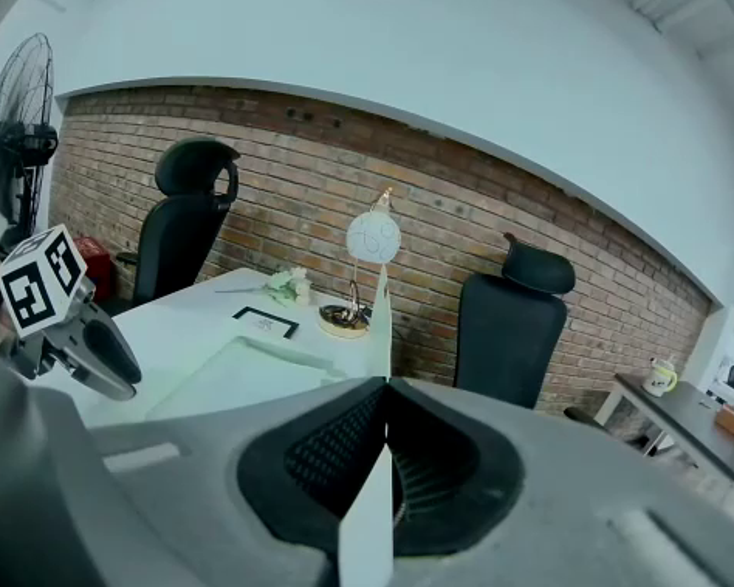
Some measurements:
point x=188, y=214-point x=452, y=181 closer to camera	point x=188, y=214
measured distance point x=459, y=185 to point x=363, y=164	355 millimeters
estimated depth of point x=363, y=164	748 millimeters
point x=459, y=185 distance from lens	735 millimeters
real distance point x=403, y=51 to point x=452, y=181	475 millimeters
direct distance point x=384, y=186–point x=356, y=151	165 millimeters
